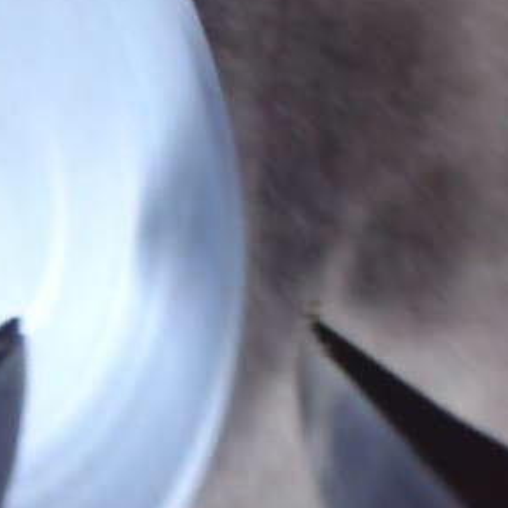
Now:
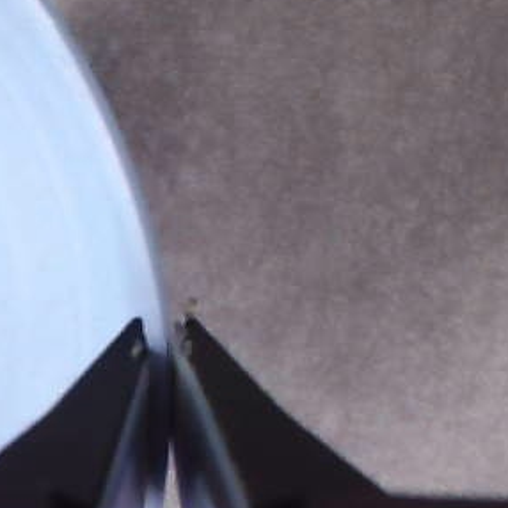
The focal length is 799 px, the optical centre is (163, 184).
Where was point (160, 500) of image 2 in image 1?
moved
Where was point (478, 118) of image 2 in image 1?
[497, 42]
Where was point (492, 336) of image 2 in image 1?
hidden
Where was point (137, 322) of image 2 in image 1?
on the gripper
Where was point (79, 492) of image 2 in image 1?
on the gripper
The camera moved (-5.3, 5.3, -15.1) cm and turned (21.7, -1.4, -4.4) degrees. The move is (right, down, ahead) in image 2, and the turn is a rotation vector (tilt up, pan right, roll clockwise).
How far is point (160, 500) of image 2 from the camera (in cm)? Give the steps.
In image 1: it moved, so can't triangulate
Depth ≈ 12.4 cm
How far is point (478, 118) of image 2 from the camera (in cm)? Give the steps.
In image 1: (497, 42)
Lens distortion: small
Without the rotation = (497, 42) rotated by (-21.7, 1.4, 4.4) degrees = (523, 376)
Shift in y = 376 - 118 = 258 px
Pixels from centre = 376 - 184 = 192 px
Depth = (focal length × move down - pixels from centre × move ahead) / shift = (799 × 5.3 - 192 × (-15.1)) / 258 = (4234.7 - (-2899.2)) / 258 = 7133.9 / 258 = 27.7 cm
